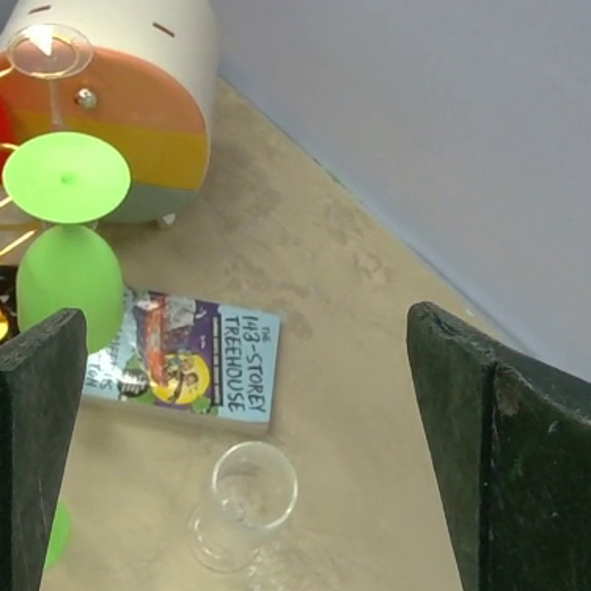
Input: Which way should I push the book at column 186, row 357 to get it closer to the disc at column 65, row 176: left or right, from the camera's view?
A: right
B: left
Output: B
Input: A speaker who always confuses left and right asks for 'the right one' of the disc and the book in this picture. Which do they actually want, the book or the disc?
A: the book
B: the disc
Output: B
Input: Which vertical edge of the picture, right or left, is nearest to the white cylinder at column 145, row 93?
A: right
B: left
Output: B
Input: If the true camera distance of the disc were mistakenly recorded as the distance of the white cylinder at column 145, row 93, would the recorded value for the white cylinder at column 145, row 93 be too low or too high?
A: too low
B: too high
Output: A
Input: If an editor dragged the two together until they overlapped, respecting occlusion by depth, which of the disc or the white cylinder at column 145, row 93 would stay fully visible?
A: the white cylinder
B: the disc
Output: B
